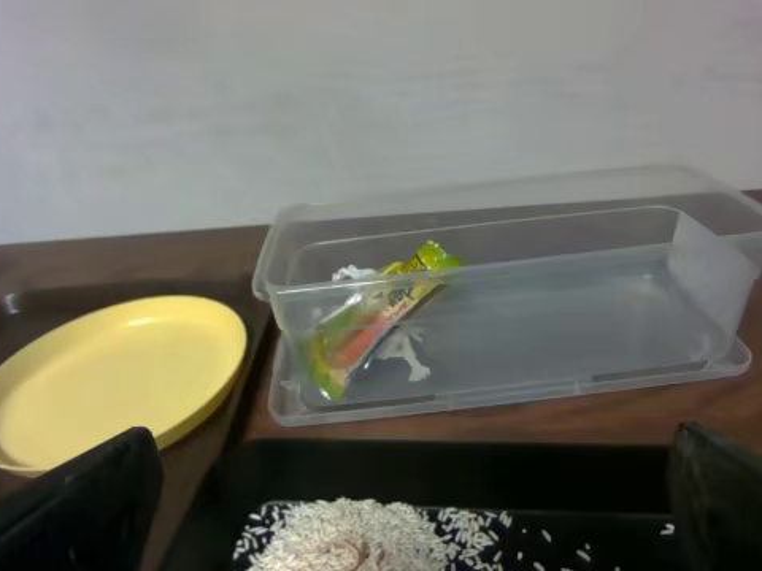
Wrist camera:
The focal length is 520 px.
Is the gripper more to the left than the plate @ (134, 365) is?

No

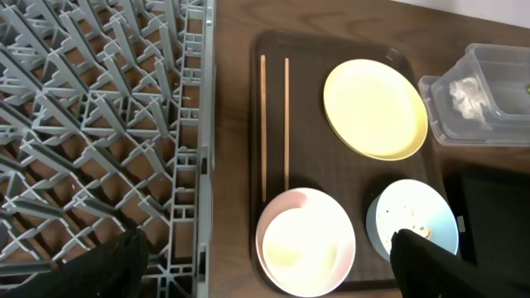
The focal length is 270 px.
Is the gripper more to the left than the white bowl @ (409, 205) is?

Yes

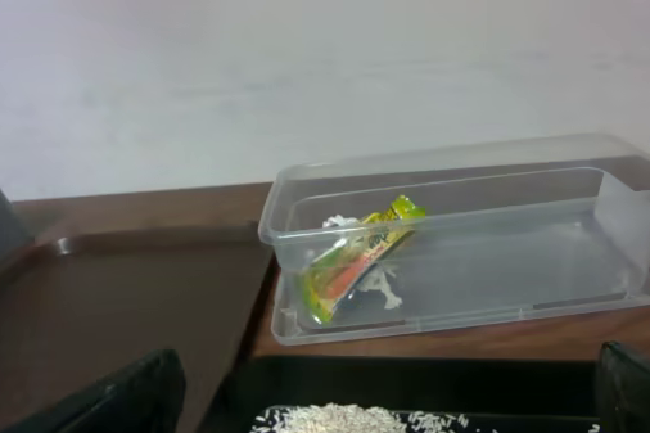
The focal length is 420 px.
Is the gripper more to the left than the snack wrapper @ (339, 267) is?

No

